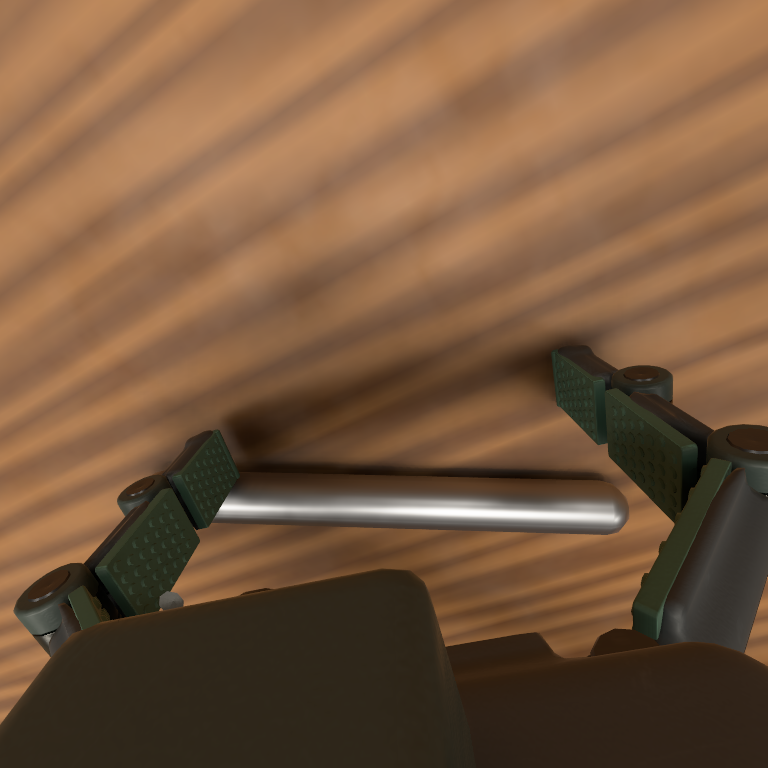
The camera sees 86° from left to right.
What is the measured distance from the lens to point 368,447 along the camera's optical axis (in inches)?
7.37

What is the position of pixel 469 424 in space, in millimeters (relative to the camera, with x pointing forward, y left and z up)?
(179, -37, -18)

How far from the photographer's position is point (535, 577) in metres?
0.221

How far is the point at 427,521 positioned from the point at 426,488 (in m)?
0.014

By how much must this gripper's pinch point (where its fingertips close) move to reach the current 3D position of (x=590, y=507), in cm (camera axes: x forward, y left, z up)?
(-0.1, -8.5, -3.8)

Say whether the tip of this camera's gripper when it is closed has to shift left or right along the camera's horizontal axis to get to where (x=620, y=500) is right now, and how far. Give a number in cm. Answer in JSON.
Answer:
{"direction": "right", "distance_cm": 9.9}

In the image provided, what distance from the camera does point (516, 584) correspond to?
22.4cm

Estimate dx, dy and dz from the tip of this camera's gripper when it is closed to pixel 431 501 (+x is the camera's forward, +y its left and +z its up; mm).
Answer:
(3, -20, -36)

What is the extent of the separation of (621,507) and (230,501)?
16.6 cm

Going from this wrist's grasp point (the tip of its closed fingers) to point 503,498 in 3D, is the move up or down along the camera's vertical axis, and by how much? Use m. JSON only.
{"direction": "down", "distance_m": 0.035}

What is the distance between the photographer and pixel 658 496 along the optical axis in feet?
0.347

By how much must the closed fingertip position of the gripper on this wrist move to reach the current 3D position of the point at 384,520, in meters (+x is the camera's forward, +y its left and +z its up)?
(0.005, 0.000, -0.045)

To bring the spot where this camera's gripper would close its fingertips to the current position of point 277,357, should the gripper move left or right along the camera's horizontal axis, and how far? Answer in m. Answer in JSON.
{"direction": "left", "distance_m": 0.044}

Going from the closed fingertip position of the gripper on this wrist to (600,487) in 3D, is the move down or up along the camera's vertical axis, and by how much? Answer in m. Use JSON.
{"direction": "down", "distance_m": 0.031}

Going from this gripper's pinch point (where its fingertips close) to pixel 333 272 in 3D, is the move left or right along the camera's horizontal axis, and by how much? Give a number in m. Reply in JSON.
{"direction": "left", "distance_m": 0.019}

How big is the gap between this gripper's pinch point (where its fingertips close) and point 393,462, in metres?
0.030

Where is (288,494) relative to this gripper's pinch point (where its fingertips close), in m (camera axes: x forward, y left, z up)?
(0.007, 0.042, -0.034)

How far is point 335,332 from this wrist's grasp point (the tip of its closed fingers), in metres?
0.040

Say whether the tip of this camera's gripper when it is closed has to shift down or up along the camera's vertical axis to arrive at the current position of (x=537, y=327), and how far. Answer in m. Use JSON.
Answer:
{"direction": "up", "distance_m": 0.035}

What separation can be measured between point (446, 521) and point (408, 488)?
2.1cm
